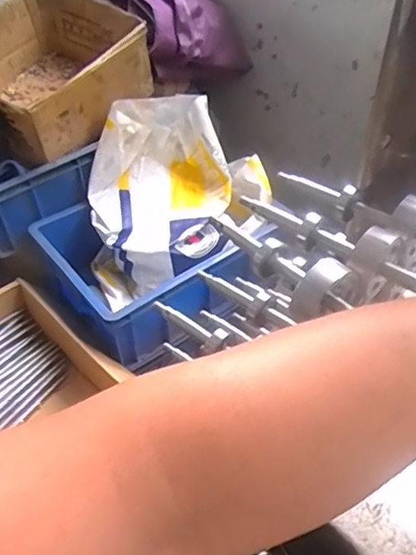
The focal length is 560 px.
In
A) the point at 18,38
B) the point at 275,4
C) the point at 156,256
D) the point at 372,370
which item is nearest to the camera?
the point at 372,370

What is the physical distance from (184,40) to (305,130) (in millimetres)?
367

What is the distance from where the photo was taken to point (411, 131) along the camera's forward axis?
426mm

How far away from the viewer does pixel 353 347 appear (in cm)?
26.3

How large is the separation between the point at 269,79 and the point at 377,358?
1208 millimetres

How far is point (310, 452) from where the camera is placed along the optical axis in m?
0.233

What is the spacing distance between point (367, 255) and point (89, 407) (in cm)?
25.6

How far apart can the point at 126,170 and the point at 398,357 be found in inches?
33.77

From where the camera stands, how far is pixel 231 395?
232 mm

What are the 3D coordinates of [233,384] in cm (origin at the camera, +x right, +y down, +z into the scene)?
(1.1, 4.5, 23.5)

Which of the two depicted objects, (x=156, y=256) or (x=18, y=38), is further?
(x=18, y=38)

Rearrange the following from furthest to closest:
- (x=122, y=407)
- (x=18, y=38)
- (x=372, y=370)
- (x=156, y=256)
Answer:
(x=18, y=38), (x=156, y=256), (x=372, y=370), (x=122, y=407)

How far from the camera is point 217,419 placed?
0.738 feet

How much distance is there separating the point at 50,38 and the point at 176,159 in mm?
359

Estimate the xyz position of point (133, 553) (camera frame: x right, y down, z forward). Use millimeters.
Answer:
(-29, 107, 215)

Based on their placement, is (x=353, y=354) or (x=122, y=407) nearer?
(x=122, y=407)

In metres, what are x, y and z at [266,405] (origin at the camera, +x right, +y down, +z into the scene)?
(0.024, 0.053, 0.233)

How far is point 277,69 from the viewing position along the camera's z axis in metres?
1.336

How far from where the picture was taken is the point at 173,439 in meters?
0.220

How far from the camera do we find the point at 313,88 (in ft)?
4.182

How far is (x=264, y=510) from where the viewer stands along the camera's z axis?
23.2 centimetres

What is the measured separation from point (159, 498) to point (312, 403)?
0.244 feet
